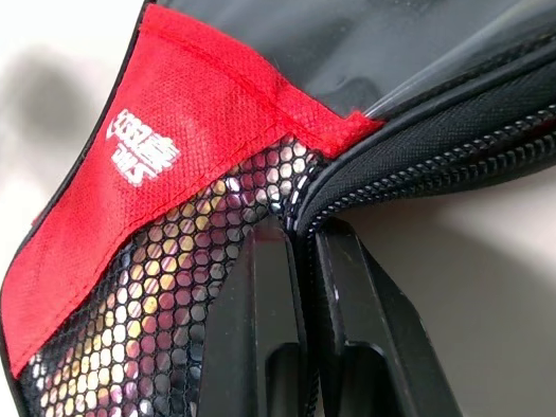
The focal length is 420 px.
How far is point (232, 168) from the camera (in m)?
0.097
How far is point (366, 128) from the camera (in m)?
0.078
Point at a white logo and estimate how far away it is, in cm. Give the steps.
Pixel: (145, 152)
Edge pixels: (120, 173), (151, 128)
Span in the image = √((151 - 120)² + (173 - 128)²) = 55 px
Actual span ≈ 1.5 cm
Distance = focal length × actual span / span in the image = 420 × 1.5 / 55 = 11.5 cm
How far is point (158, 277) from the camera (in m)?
0.102
